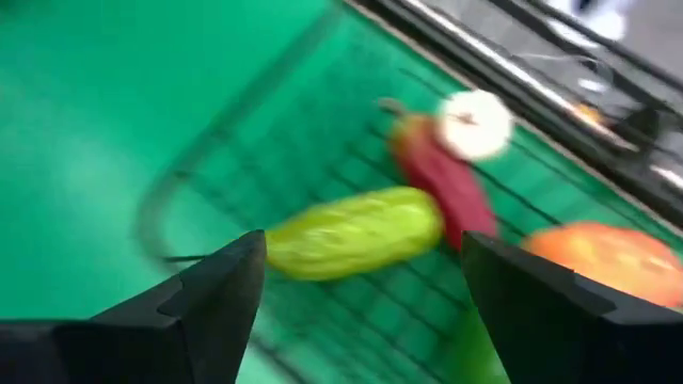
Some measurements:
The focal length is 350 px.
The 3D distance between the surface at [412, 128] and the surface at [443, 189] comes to 0.050 m.
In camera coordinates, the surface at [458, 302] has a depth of 0.259 m.
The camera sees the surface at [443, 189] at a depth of 0.244 m.
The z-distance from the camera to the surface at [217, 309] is 0.071 m.
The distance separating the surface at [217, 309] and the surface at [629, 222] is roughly 0.338 m.
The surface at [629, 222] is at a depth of 0.284 m.
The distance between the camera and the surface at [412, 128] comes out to 0.254 m.
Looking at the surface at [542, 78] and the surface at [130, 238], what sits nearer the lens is the surface at [130, 238].
